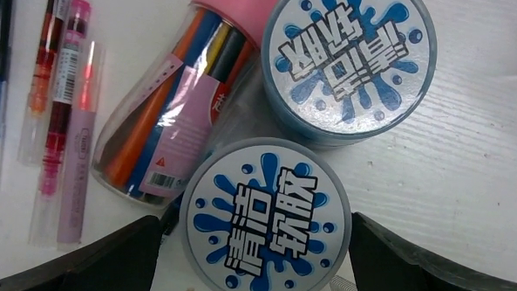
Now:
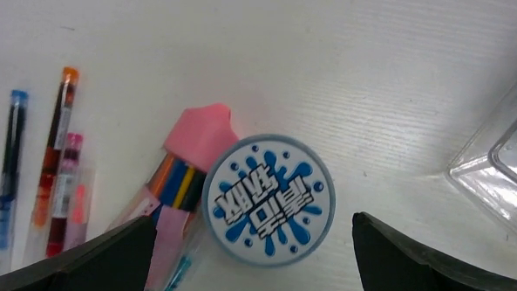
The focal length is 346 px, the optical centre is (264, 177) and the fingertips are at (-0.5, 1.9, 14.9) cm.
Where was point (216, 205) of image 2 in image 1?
[280, 55]
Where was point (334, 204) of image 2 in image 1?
[434, 61]
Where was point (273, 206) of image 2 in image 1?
[354, 60]
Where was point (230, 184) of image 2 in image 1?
[299, 28]
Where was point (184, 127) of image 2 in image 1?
out of view
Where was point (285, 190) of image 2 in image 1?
[372, 39]
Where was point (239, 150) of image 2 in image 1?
out of view
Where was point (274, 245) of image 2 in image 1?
[353, 109]
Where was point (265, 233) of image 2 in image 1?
[343, 94]
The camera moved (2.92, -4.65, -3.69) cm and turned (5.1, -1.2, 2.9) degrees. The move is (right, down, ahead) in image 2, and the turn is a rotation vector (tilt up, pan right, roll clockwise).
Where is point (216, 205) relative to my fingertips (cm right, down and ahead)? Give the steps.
Match in image 1: (280, 55)
Lens distortion: small
Corrected for the turn = (280, 55) rotated by (-5.1, 1.2, -2.9) degrees = (281, 88)
Shift in y = 88 - 205 = -117 px
Pixels from centre = 88 - 177 = -89 px
Depth = (focal length * move down - pixels from centre * move ahead) / shift = (346 * (-4.65) - (-89) * (-3.69)) / (-117) = (-1608.9 - 328.41) / (-117) = -1937.31 / (-117) = 16.6 cm
Right of the camera = (x - centre x) * depth / focal length = (216 - 264) * 16.6 / 346 = -2.3 cm
Down from the camera = (y - centre y) * depth / focal length = (205 - 177) * 16.6 / 346 = 1.3 cm
Offset = (right, down, depth) - fingertips = (-2.3, 1.3, 16.6) - (-0.5, 1.9, 14.9) = (-1.8, -0.6, 1.7) cm
If I closed now, would that point be between the fingertips? no
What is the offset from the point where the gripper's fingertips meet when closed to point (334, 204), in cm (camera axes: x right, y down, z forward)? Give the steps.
Match in image 1: (434, 61)
Lens distortion: small
Corrected for the turn = (434, 61) rotated by (-5.1, 1.2, -2.9) degrees = (433, 85)
Shift in y = 85 - 204 = -119 px
Pixels from centre = 85 - 177 = -92 px
Depth = (focal length * move down - pixels from centre * move ahead) / shift = (346 * (-4.65) - (-92) * (-3.69)) / (-119) = (-1608.9 - 339.48) / (-119) = -1948.38 / (-119) = 16.4 cm
Right of the camera = (x - centre x) * depth / focal length = (334 - 264) * 16.4 / 346 = 3.3 cm
Down from the camera = (y - centre y) * depth / focal length = (204 - 177) * 16.4 / 346 = 1.3 cm
Offset = (right, down, depth) - fingertips = (3.3, 1.3, 16.4) - (-0.5, 1.9, 14.9) = (3.8, -0.6, 1.5) cm
If I closed now, would that point be between the fingertips? maybe
